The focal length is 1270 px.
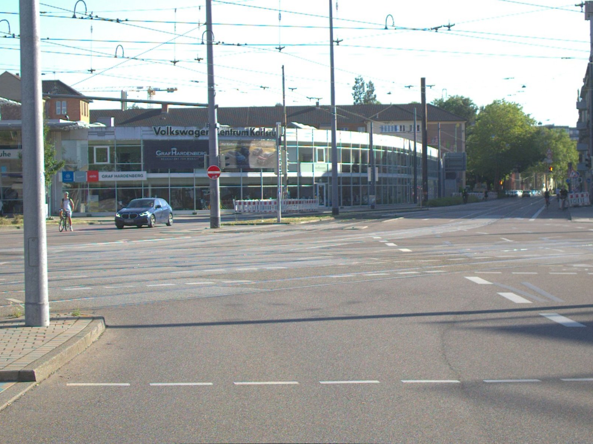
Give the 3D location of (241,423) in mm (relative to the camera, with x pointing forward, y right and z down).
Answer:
(8685, -373, 1374)

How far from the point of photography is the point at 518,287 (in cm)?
2063

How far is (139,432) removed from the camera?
27.3ft

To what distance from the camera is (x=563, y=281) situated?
2205 centimetres

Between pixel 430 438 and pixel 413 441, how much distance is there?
5.2 inches

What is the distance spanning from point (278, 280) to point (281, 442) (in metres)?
14.4

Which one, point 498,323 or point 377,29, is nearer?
point 498,323

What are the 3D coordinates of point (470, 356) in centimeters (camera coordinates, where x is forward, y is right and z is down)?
(1276, 174, 134)

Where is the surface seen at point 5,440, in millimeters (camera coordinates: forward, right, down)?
(8006, -1841, 1374)

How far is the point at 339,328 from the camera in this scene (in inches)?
594

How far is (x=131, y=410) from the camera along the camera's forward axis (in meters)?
9.22

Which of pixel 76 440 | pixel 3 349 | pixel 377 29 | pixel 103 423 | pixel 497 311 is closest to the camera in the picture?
pixel 76 440

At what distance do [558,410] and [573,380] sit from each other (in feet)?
5.03

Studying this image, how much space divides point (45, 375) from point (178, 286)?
10.7 metres

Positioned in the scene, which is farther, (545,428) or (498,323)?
(498,323)

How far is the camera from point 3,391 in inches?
384

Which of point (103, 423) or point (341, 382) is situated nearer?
point (103, 423)

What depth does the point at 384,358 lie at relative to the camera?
1247 centimetres

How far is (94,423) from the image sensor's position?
860cm

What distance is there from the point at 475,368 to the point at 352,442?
3.94m

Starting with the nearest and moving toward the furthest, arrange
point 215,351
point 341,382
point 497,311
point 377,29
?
1. point 341,382
2. point 215,351
3. point 497,311
4. point 377,29

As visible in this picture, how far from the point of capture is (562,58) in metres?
40.8

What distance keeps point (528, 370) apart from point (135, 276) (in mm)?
13204
